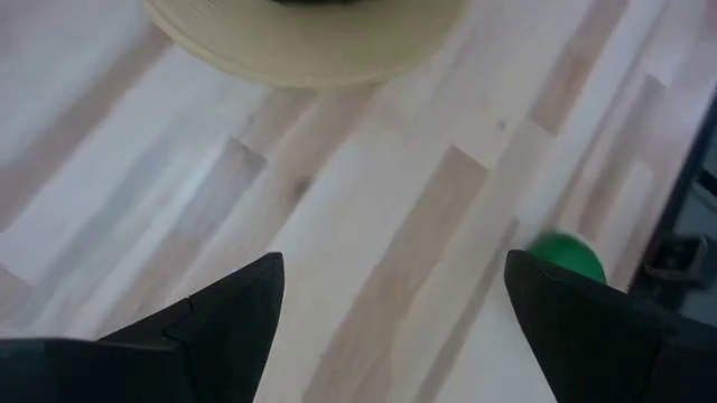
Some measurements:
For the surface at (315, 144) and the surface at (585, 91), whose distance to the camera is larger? It's the surface at (585, 91).
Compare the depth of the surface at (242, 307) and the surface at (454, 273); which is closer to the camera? The surface at (242, 307) is closest.
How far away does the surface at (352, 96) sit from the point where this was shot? It's 345 mm away.
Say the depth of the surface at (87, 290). About 285 mm.
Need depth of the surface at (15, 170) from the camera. Depth: 289 mm.
